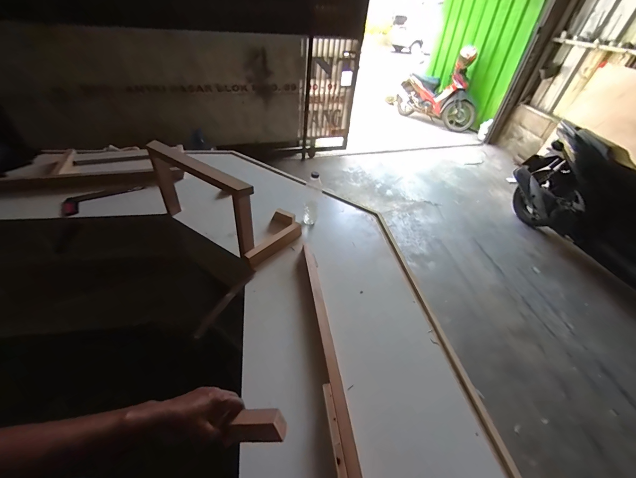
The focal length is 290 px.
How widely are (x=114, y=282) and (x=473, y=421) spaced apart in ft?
5.460

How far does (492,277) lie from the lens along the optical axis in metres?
2.218

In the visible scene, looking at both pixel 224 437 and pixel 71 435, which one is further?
pixel 224 437

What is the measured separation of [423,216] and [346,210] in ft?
5.651

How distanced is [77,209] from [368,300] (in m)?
1.241

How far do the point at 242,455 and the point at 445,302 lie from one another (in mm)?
1773

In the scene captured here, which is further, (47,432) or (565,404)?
(565,404)

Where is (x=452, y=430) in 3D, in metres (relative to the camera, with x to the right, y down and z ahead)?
(0.327, 0.463, 0.706)

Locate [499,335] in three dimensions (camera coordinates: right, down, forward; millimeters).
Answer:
(1150, 613, 1849)

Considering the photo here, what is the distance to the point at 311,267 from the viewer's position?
0.972 m

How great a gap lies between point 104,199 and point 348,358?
1.208 meters

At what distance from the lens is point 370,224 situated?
1255 mm

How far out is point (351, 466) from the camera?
576 mm

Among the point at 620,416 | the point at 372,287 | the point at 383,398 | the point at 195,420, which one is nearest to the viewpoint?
the point at 195,420

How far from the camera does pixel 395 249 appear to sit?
3.782ft

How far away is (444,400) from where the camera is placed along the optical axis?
29.65 inches

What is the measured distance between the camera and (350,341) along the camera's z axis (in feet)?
3.088

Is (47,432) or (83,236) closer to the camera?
(47,432)

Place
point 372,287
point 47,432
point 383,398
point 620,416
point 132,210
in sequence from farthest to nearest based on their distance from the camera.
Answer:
point 620,416, point 132,210, point 372,287, point 383,398, point 47,432

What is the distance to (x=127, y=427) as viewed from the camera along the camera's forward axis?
419 mm

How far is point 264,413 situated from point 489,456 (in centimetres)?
51.3

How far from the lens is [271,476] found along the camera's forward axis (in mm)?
623

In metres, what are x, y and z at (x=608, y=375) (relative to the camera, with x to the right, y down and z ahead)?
(1.658, 0.776, 1.664)
